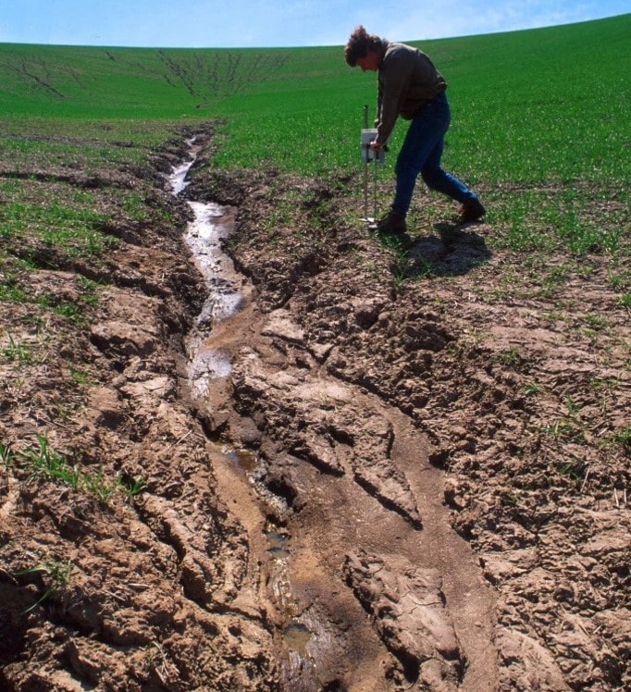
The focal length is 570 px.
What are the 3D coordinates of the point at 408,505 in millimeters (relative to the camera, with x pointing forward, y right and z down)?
(3857, 633, 1087)

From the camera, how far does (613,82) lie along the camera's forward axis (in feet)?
64.3

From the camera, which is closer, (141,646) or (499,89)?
(141,646)

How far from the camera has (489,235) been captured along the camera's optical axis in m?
6.39

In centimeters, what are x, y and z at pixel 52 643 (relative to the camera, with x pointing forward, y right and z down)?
(246, -114, 129)

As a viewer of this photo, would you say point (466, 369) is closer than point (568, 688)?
No

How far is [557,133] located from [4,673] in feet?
40.5

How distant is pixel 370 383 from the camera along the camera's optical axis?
488 centimetres

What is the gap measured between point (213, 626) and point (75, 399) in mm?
1938

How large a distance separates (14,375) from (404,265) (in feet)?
12.4

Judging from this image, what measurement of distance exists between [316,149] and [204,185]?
8.56ft

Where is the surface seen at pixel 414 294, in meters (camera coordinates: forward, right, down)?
(5.42, 0.95, -0.49)

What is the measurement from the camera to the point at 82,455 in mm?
3559

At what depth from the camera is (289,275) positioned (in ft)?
21.9

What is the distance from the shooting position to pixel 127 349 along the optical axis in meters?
5.07

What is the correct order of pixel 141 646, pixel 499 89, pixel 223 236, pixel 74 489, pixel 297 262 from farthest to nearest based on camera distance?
pixel 499 89
pixel 223 236
pixel 297 262
pixel 74 489
pixel 141 646

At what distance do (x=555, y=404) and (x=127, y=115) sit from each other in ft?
105

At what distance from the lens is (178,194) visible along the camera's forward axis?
37.8 feet

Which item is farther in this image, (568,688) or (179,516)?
(179,516)

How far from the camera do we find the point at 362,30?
5.77 metres

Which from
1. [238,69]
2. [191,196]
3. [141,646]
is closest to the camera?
[141,646]

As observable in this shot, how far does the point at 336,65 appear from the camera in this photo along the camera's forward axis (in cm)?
5706

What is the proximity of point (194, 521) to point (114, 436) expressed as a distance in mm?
895
